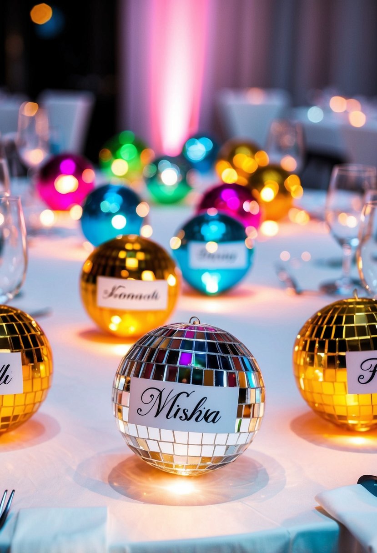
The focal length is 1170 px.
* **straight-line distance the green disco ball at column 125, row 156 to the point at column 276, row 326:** 0.98 metres
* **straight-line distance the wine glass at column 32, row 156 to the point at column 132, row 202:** 0.31 metres
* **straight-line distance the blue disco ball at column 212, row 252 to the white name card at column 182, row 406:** 0.46 metres
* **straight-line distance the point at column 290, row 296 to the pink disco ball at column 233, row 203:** 0.25 metres
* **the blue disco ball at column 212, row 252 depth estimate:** 1.35 metres
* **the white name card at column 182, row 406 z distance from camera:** 0.90 metres
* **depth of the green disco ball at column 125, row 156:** 2.16 metres
